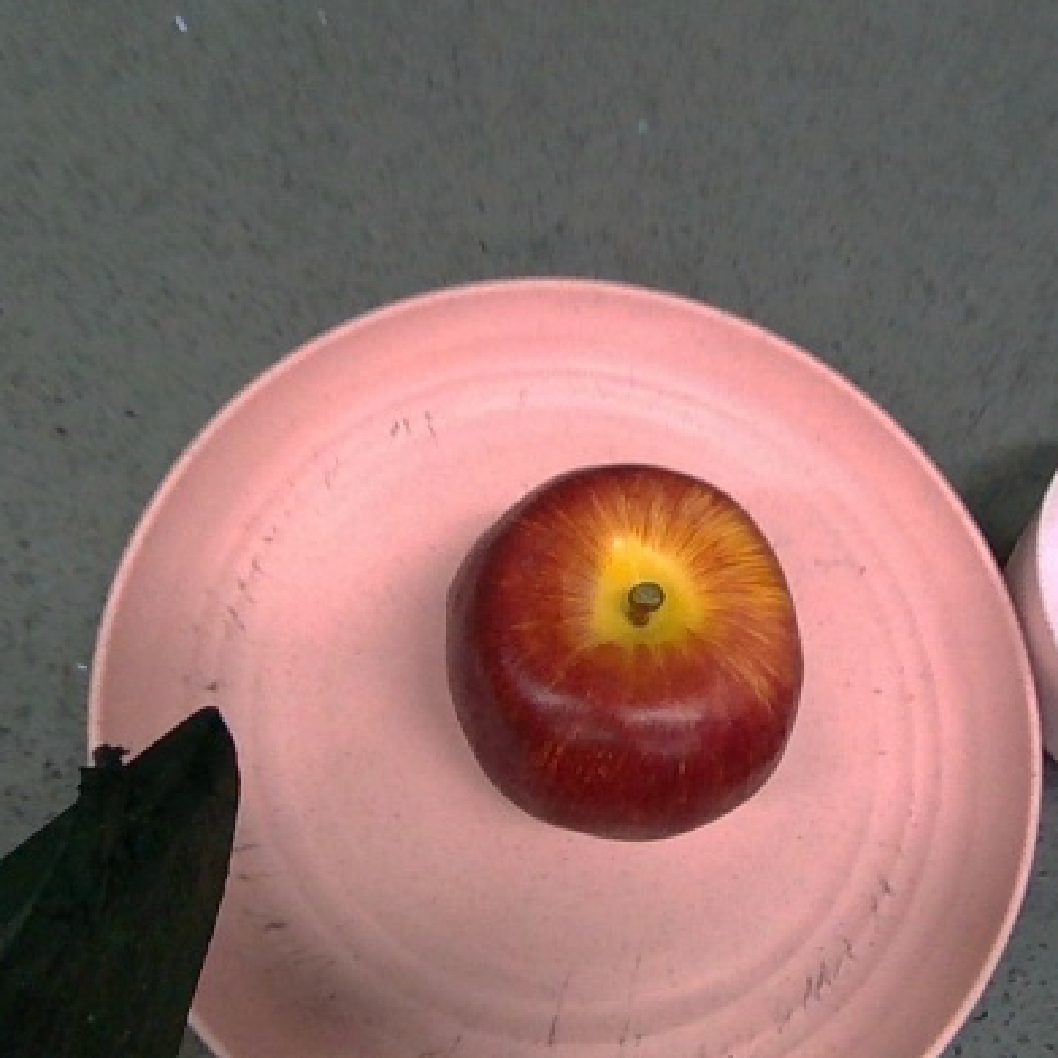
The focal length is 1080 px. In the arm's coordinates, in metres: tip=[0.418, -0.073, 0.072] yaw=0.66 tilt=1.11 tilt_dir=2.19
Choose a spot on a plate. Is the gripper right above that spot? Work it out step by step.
Plate: at (472, 989)
Spot straight below the gripper: (534, 1040)
Offset right in the image ≈ -0.015 m
Offset up in the image ≈ 0.010 m
Image right, in the arm's axes = (cos(yaw), sin(yaw)) = (cos(0.66), sin(0.66)) = (0.790, 0.613)
Image up, in the arm's axes = (-sin(yaw), cos(yaw)) = (-0.613, 0.790)
Move = offset right × image right + offset up × image up = -0.015 × (0.790, 0.613) + 0.010 × (-0.613, 0.790) = (-0.018, -0.001) m
Target = tip + move = (0.418, -0.073) + (-0.018, -0.001) = (0.400, -0.074) m
Length of the move = √((-0.018)² + (-0.001)²) = 0.018 m
Lined up (within 0.02 m)? 0.018 < 0.02, so yes
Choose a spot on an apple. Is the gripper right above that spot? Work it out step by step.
Apple: at (621, 645)
Spot straight below the gripper: (534, 1040)
Offset right in the image ≈ 0.008 m
Offset up in the image ≈ 0.059 m
Image right, in the arm's axes = (cos(yaw), sin(yaw)) = (cos(0.66), sin(0.66)) = (0.790, 0.613)
Image up, in the arm's axes = (-sin(yaw), cos(yaw)) = (-0.613, 0.790)
Move = offset right × image right + offset up × image up = 0.008 × (0.790, 0.613) + 0.059 × (-0.613, 0.790) = (-0.030, 0.052) m
Target = tip + move = (0.418, -0.073) + (-0.030, 0.052) = (0.388, -0.021) m
Length of the move = √((-0.030)² + 0.052²) = 0.060 m
Lined up (within 0.02 m)? 0.060 ≥ 0.02, so no
